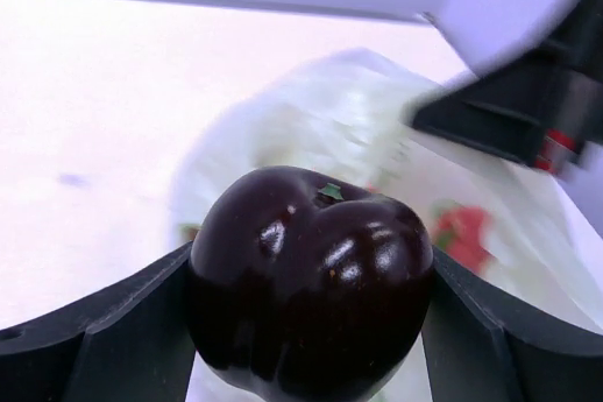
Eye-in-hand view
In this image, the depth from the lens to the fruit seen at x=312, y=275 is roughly 10 centimeters.
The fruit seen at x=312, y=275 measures 6 centimeters across.
